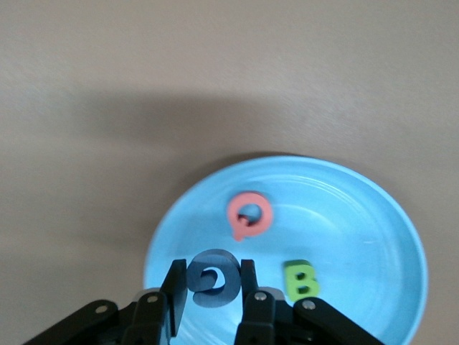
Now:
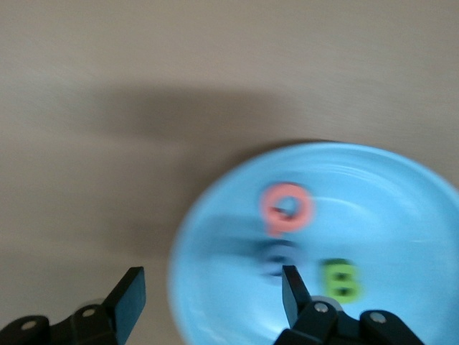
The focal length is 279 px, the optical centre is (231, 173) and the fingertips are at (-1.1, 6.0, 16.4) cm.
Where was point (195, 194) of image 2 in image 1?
[169, 201]
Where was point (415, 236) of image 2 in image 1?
[365, 238]
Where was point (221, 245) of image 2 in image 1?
[192, 248]
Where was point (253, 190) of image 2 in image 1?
[221, 198]
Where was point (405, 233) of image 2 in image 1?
[357, 236]
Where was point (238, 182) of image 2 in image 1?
[205, 191]
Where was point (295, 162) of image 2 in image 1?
[256, 173]
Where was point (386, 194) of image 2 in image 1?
[339, 201]
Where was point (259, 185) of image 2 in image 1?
[226, 193]
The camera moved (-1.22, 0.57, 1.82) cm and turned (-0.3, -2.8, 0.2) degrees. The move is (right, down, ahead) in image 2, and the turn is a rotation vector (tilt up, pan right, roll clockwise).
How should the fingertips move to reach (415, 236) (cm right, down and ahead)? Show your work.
Same point in image 1: (365, 238)
Lens distortion: small
With the camera's turn undone = (365, 238) rotated by (0.3, 2.8, -0.2) degrees = (382, 238)
Parallax in x = 382 - 415 = -33 px
Pixels from centre = 382 - 231 = 151 px
Depth = (focal length · move right - pixels from centre · move ahead) / parallax = (279 · (-1.22) - 151 · 1.82) / (-33) = (-340.38 - 274.82) / (-33) = -615.2 / (-33) = 18.6 cm
Right of the camera ≈ 12.5 cm
Down from the camera ≈ 4.2 cm
Offset = (right, down, depth) - fingertips = (12.5, 4.2, 18.6) - (-1.1, 6.0, 16.4) = (13.6, -1.8, 2.2) cm
Between the fingers? no
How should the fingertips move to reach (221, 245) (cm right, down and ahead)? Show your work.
Same point in image 1: (192, 248)
Lens distortion: small
With the camera's turn undone = (192, 248) rotated by (0.3, 2.8, -0.2) degrees = (206, 246)
Parallax in x = 206 - 221 = -15 px
Pixels from centre = 206 - 231 = -25 px
Depth = (focal length · move right - pixels from centre · move ahead) / parallax = (279 · (-1.22) - (-25) · 1.82) / (-15) = (-340.38 - (-45.5)) / (-15) = -294.88 / (-15) = 19.7 cm
Right of the camera = (x - centre x) · depth / focal length = (221 - 231) · 19.7 / 279 = -0.7 cm
Down from the camera = (y - centre y) · depth / focal length = (245 - 173) · 19.7 / 279 = 5.1 cm
Offset = (right, down, depth) - fingertips = (-0.7, 5.1, 19.7) - (-1.1, 6.0, 16.4) = (0.4, -0.9, 3.3) cm
Between the fingers? no
